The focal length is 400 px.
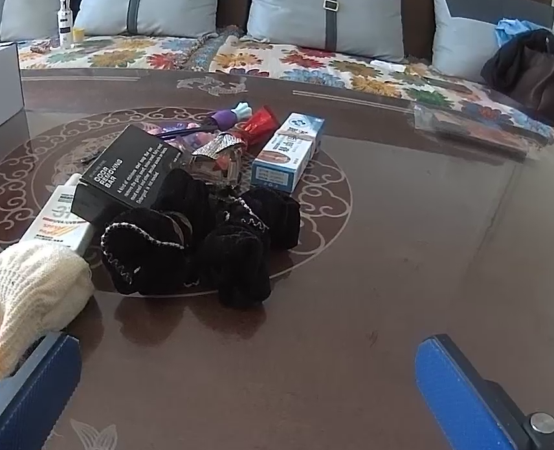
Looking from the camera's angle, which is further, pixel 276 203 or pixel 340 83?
pixel 340 83

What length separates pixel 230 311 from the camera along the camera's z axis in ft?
0.787

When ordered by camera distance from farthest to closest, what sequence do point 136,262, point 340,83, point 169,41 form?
point 169,41
point 340,83
point 136,262

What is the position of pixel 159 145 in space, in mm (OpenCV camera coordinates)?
(-99, -68, 323)

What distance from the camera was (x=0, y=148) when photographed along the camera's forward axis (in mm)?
374

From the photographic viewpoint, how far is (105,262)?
0.219 m

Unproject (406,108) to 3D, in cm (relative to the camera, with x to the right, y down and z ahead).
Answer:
(21.6, -19.2, 62.1)

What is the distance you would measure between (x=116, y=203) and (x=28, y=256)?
0.072 m

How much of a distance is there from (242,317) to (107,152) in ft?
0.513

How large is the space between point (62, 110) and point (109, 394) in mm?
430

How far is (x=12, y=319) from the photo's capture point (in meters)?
0.167

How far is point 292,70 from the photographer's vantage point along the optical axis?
0.967 metres

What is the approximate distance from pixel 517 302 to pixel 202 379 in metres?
0.245

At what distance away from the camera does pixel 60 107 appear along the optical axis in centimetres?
47.7

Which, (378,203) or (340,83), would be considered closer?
(378,203)

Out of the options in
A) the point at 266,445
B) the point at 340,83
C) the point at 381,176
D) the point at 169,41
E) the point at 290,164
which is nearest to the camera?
the point at 266,445

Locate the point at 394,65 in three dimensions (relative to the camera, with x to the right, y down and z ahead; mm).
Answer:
(398, -526, 1217)

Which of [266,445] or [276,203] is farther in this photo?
[276,203]

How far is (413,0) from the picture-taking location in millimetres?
1268

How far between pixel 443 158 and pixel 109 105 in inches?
17.60

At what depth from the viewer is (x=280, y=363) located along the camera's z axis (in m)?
0.214

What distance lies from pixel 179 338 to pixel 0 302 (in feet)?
0.346

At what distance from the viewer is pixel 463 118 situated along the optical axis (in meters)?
0.594
